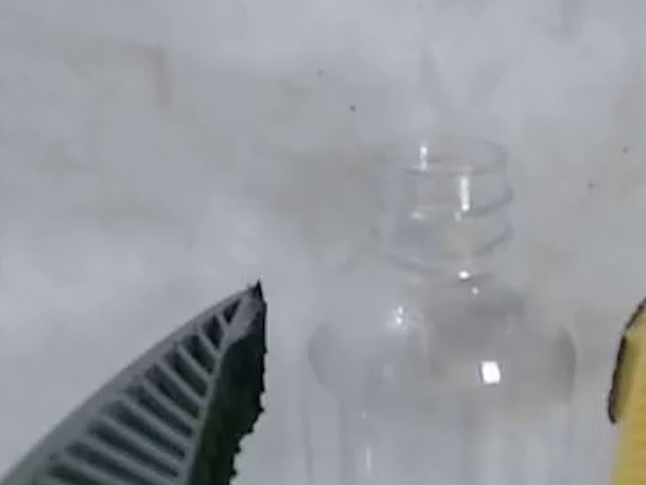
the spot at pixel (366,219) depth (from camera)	14 cm
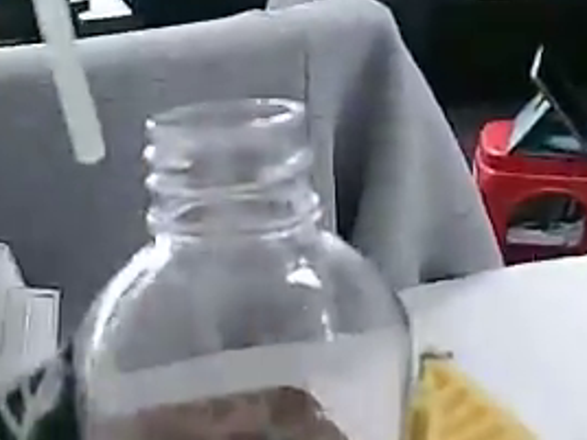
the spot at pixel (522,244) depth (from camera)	172 cm
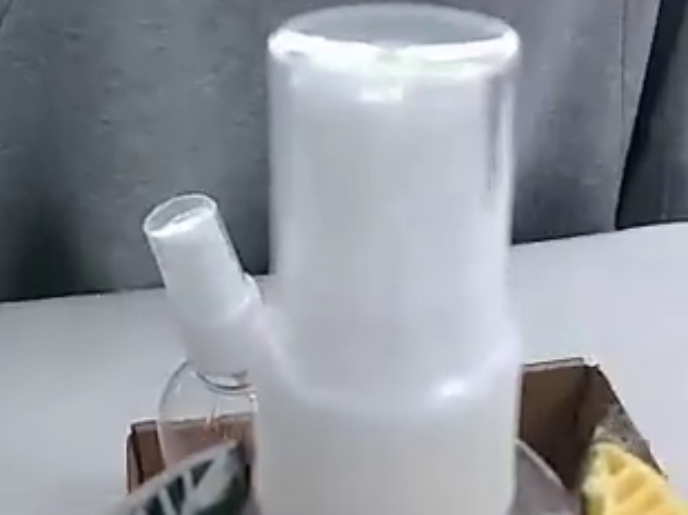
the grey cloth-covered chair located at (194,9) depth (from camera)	37 cm
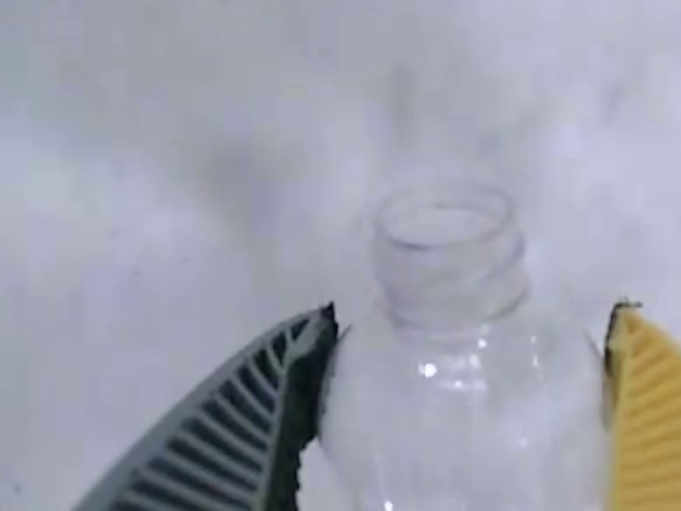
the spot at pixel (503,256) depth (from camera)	13 cm
